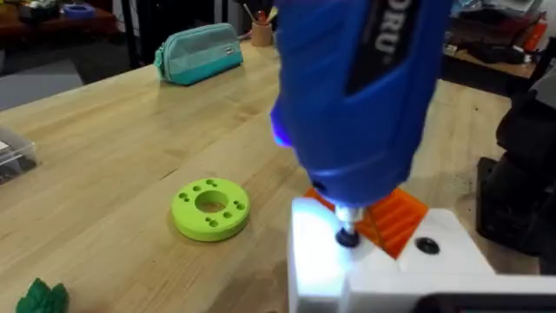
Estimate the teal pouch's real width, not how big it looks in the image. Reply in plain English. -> Somewhere near 98 millimetres.
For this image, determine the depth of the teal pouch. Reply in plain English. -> Close to 639 millimetres.
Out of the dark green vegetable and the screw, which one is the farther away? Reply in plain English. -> The dark green vegetable is further away.
